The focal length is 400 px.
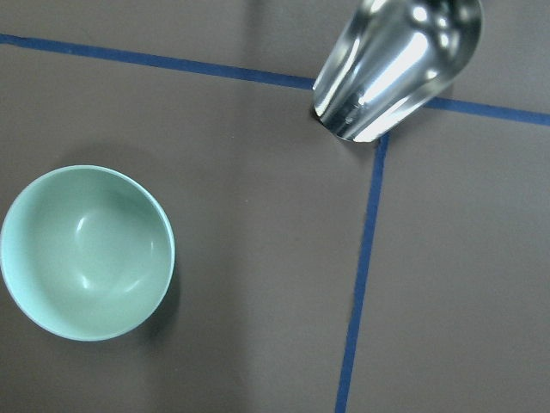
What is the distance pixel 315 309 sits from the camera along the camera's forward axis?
14.16 inches

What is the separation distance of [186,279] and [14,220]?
0.471 feet

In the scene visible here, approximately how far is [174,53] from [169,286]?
0.684 ft

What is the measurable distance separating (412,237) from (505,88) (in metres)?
0.154

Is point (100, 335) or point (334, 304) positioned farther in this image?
point (334, 304)

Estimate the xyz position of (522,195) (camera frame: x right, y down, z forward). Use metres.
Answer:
(0.219, -0.008, 0.353)

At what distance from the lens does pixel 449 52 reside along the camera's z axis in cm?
31.9

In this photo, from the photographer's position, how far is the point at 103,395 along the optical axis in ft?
1.199

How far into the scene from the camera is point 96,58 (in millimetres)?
350

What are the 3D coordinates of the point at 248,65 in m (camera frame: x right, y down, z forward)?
(-0.024, -0.123, 0.350)

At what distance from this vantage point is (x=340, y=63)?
1.085 ft

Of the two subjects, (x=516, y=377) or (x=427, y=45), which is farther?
(x=516, y=377)

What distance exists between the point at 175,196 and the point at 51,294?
12.9cm

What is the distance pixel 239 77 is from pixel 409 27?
0.147 meters

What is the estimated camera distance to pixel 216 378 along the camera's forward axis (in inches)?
14.32

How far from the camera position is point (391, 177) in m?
0.353

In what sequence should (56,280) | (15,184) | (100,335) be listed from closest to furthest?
(100,335) → (56,280) → (15,184)

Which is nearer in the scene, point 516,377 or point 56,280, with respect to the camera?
point 56,280

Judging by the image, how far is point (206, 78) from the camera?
0.351 meters

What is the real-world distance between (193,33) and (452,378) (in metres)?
0.387

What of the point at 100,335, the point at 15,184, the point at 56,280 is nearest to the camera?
the point at 100,335

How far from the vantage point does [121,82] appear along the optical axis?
13.85 inches

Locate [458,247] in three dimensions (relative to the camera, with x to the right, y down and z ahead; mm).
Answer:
(163, 38, 355)
